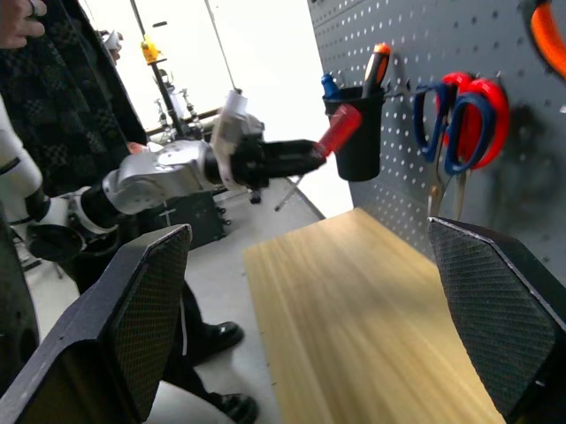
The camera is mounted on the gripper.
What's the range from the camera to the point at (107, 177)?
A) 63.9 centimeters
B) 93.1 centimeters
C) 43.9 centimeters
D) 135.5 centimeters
C
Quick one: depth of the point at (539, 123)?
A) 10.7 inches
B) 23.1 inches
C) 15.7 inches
A
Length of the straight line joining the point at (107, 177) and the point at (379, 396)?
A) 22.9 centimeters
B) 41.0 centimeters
B
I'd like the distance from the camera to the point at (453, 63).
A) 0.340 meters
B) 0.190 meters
A
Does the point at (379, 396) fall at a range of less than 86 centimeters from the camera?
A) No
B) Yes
B
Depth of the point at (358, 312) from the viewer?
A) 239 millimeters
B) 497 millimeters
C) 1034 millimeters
B
